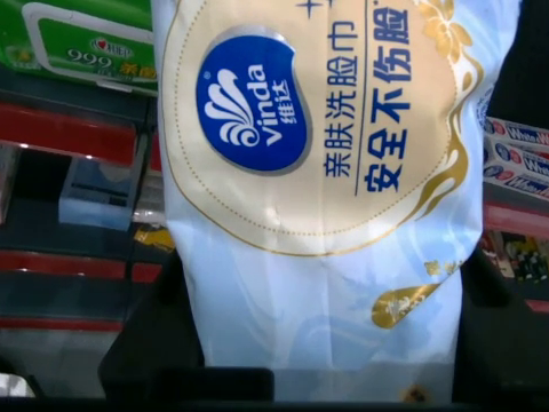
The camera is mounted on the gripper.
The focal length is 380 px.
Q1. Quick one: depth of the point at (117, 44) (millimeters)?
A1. It's roughly 300 millimeters from the lens.

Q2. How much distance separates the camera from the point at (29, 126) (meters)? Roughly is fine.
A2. Maybe 0.34 meters.

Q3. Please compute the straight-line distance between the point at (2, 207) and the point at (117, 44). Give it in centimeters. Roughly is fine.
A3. Close to 51 centimeters.

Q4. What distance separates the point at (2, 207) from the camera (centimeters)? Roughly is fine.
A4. I'd say 66 centimeters.

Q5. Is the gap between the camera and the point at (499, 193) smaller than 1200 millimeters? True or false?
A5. True.

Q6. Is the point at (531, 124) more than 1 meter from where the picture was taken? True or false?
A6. False.

